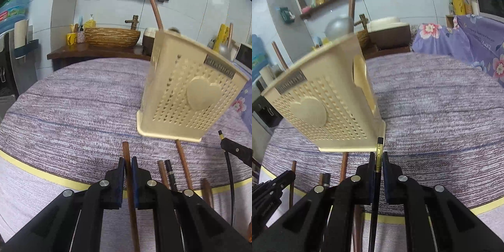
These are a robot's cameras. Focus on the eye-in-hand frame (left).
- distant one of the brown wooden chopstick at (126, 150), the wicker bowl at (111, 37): The wicker bowl
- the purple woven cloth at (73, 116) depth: 0.196 meters
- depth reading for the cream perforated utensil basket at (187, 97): 0.131 meters
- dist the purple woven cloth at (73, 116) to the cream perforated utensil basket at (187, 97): 0.183 meters
